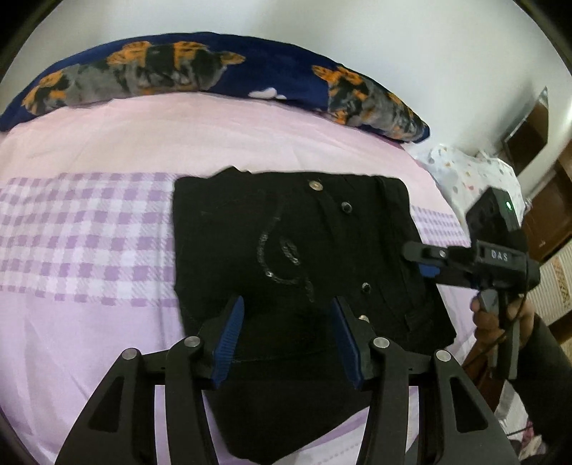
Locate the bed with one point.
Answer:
(107,150)

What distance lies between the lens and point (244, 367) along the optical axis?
119 mm

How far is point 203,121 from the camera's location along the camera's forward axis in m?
0.264

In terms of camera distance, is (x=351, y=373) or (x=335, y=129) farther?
(x=335, y=129)

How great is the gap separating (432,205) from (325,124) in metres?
0.307

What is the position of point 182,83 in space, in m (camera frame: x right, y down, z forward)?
(-0.177, -0.268, 0.266)

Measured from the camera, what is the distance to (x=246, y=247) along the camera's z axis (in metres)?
0.145

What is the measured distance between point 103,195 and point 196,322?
0.517 ft

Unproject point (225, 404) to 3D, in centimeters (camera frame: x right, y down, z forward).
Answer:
(-3.8, 9.9, 10.5)

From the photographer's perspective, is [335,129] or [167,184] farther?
[335,129]

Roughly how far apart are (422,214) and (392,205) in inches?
9.82

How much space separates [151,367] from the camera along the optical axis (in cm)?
6.0

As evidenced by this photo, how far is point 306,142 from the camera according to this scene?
0.332 metres

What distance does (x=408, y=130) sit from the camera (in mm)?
499

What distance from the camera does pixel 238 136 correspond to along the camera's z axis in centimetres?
27.3

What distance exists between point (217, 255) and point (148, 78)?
34.1cm

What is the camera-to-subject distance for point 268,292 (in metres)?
0.140

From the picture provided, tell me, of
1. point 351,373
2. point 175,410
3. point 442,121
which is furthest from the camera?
point 442,121

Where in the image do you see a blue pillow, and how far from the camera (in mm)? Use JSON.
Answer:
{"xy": [200, 67], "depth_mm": 252}
